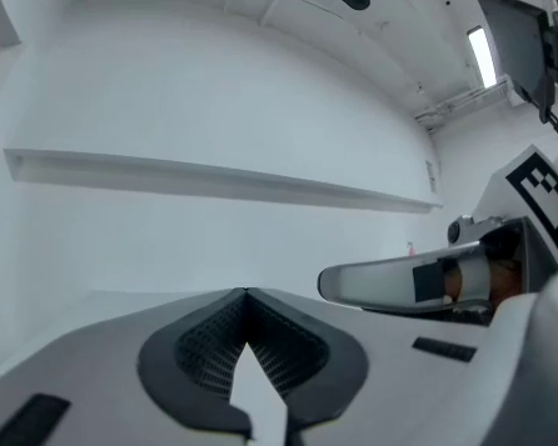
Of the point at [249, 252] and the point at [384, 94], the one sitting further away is the point at [384, 94].
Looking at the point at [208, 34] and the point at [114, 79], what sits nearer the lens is the point at [114, 79].
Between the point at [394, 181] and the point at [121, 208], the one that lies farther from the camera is the point at [394, 181].
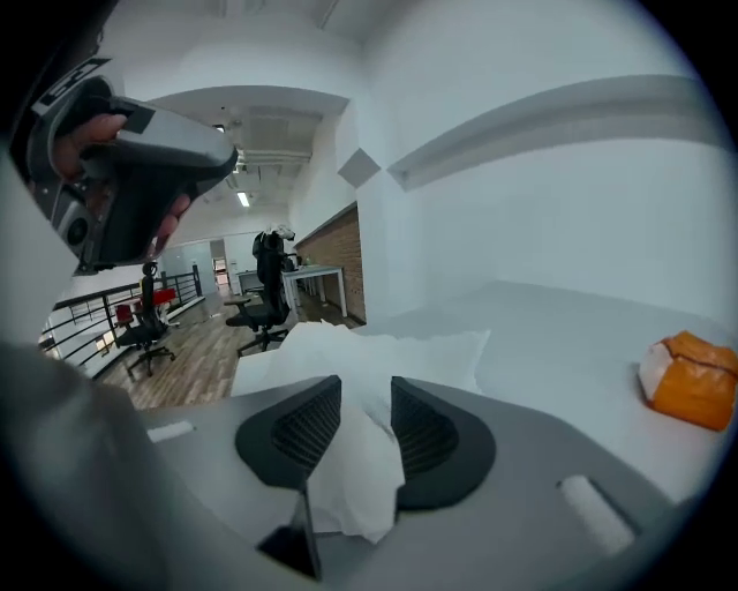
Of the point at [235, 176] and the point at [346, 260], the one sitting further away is the point at [235, 176].
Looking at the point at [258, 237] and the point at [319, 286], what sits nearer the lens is the point at [258, 237].
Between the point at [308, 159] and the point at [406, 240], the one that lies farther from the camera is the point at [308, 159].
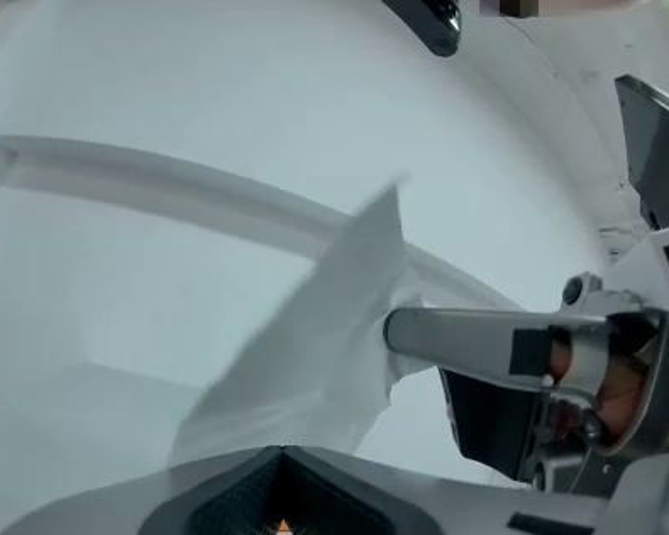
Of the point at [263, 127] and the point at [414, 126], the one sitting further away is the point at [414, 126].
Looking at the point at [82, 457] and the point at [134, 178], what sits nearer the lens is the point at [82, 457].
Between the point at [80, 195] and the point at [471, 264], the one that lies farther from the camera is the point at [471, 264].
